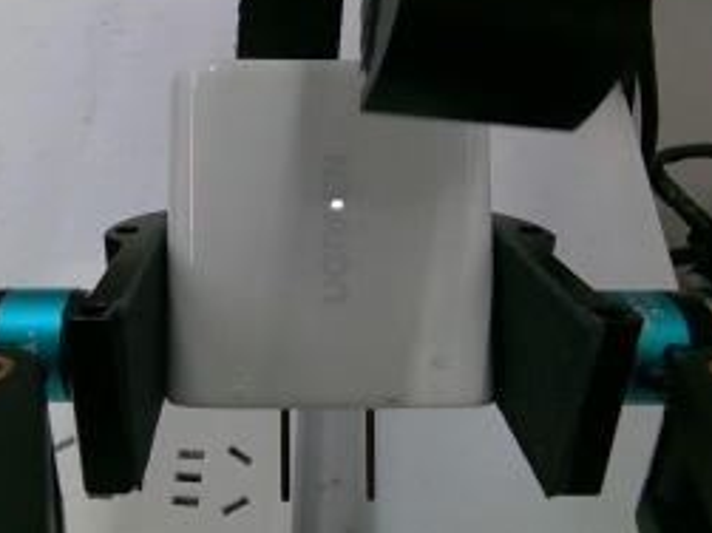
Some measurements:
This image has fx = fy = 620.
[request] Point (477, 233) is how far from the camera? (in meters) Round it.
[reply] 0.08
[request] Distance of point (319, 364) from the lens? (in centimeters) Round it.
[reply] 8
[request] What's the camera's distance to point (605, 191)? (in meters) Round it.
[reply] 0.26
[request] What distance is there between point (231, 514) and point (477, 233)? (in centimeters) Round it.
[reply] 12
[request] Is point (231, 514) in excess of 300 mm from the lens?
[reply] No
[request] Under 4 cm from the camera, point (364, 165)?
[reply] No
